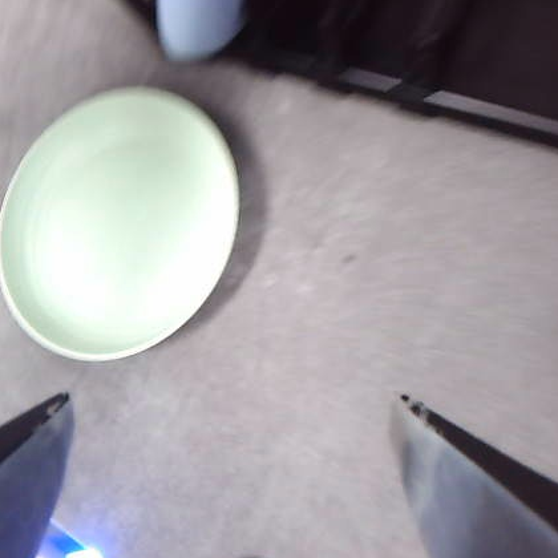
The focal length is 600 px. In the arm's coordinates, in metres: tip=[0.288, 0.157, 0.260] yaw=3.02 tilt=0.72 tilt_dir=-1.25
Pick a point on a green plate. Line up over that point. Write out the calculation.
Green plate: at (120, 222)
Spot straight below the gripper: (385, 441)
Error right in the picture ~ -0.187 m
Error up in the picture ~ 0.160 m
Picture right, in the arm's axes = (cos(yaw), sin(yaw)) = (cos(3.02), sin(3.02)) = (-0.993, 0.121)
Picture up, in the arm's axes = (-sin(yaw), cos(yaw)) = (-0.121, -0.993)
Move = error right * picture right + error up * picture up = -0.187 * (-0.993, 0.121) + 0.160 * (-0.121, -0.993) = (0.166, -0.182) m
Goal = tip + move = (0.288, 0.157) + (0.166, -0.182) = (0.454, -0.025) m
Length of the move = sqrt(0.166**2 + (-0.182)**2) = 0.246 m
Lined up before the move (within 0.02 m)? 0.246 >= 0.02, so no
